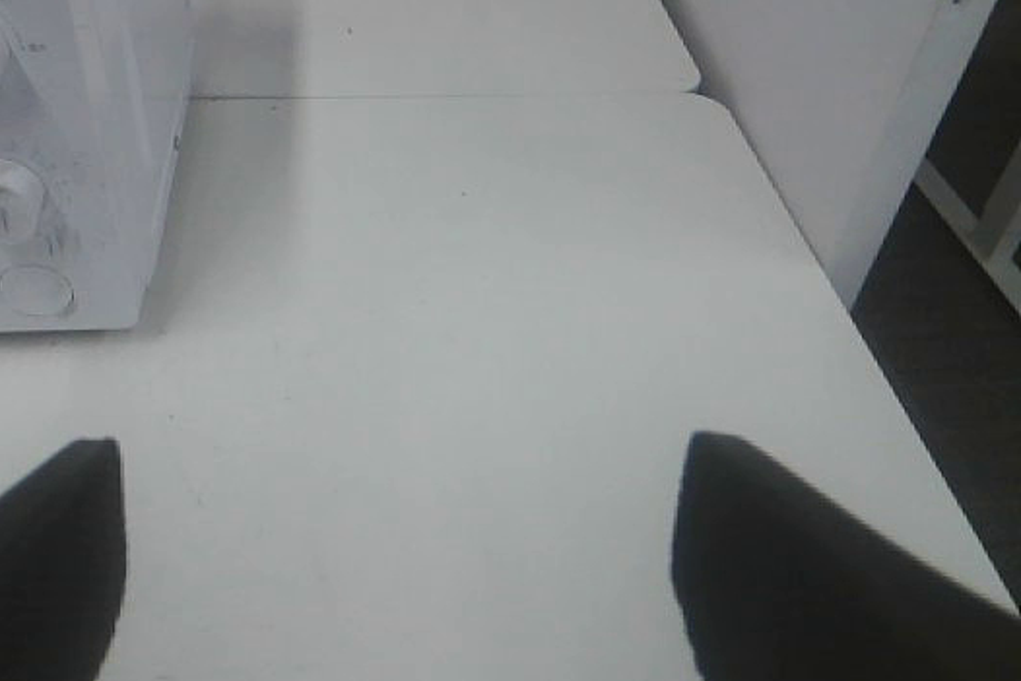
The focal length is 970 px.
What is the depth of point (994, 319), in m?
1.64
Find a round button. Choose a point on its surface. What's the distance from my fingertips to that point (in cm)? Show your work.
Where the fingertips would meet: pixel (400, 505), depth ≈ 12.0 cm
Round button: pixel (35, 290), depth ≈ 48.8 cm
Forward = object depth − fingertip depth = 48.8 − 12.0 = 36.8 cm
Right of the fingertips ≈ -18.2 cm
Down from the fingertips ≈ -1.3 cm
Straight-line distance = √(forward² + right² + down²) = √(36.8² + (-18.2)² + (-1.3)²) = 41.1 cm
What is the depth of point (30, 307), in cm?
49.6
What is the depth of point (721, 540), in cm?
10.7
